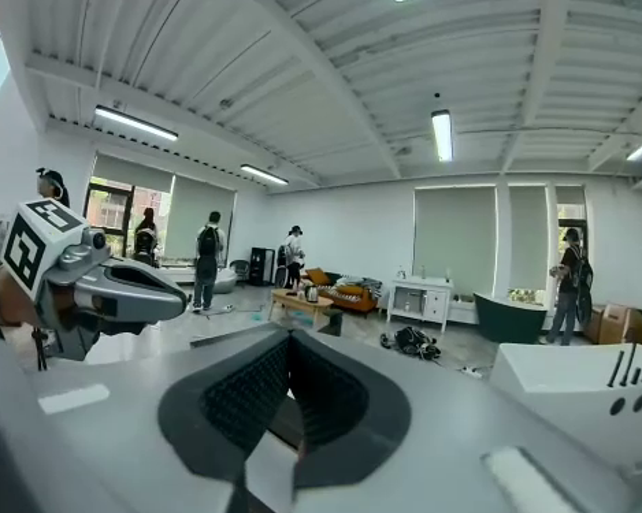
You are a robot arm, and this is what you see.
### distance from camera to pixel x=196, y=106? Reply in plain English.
The distance from the camera to pixel x=196, y=106 is 6.5ft.

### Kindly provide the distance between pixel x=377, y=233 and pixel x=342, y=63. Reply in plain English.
distance from pixel x=377, y=233 to pixel x=342, y=63 is roughly 10.9ft

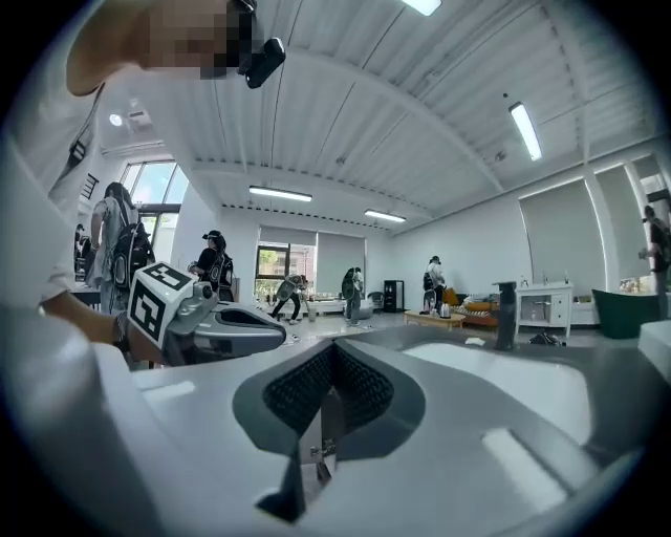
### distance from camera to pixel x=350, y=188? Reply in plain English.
The distance from the camera to pixel x=350, y=188 is 9.8ft.

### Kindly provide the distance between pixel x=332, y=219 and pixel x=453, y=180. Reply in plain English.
distance from pixel x=332, y=219 to pixel x=453, y=180 is roughly 11.2ft

